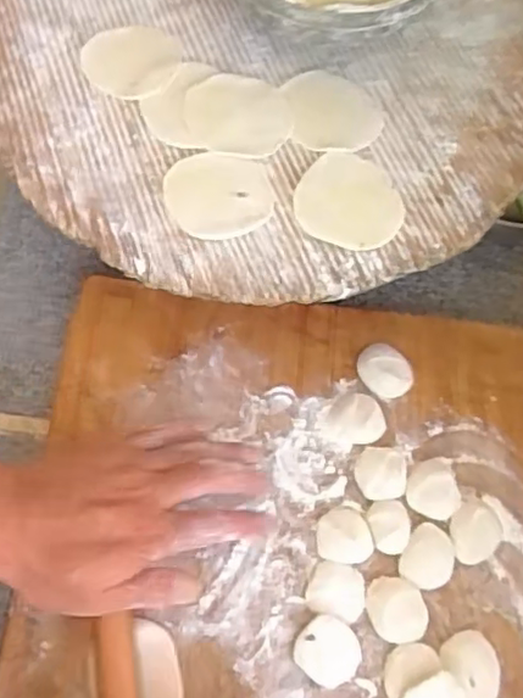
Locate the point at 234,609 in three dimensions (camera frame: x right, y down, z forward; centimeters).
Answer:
(-1.8, 16.7, 48.0)

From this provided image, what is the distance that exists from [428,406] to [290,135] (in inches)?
8.73

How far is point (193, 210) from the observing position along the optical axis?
46.3 cm

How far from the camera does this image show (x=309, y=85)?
505 mm

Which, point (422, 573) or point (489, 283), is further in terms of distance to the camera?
point (489, 283)

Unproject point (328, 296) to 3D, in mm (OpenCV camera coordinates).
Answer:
(43, -34, 456)

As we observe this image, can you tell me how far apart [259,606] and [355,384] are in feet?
0.545

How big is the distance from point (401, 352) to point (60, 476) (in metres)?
0.260

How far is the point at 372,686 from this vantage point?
47.4 cm

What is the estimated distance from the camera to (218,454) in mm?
467

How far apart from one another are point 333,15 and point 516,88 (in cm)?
16.3

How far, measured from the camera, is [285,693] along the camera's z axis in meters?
0.468

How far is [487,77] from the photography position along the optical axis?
515 mm

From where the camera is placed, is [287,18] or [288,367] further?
[288,367]

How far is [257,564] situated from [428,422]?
0.522 feet

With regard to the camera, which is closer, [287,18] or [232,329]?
[287,18]

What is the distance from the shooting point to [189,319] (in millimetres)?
538

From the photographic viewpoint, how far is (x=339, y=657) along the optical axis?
0.470 m

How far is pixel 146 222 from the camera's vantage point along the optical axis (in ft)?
1.501

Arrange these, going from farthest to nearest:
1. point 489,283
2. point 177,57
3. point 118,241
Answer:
point 489,283, point 177,57, point 118,241

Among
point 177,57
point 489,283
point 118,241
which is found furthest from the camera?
point 489,283

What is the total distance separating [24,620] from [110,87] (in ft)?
1.179

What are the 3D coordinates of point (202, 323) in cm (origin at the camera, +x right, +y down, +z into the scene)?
(-4.4, -2.0, 53.8)
